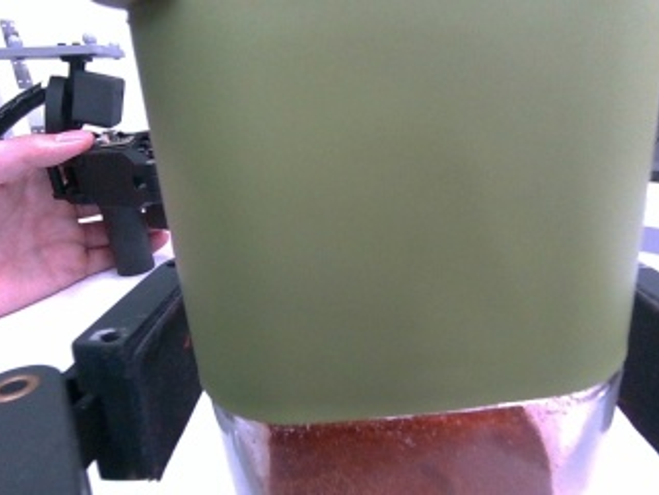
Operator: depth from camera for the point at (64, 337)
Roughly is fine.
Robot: As far as I can tell, the point at (64, 337) is 23 cm from the camera.
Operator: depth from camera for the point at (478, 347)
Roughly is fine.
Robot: As far as I can tell, the point at (478, 347) is 4 cm from the camera.
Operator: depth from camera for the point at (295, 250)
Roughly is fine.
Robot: As far as I can tell, the point at (295, 250) is 5 cm from the camera.
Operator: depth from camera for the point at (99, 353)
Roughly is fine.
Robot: As far as I can tell, the point at (99, 353) is 6 cm from the camera.
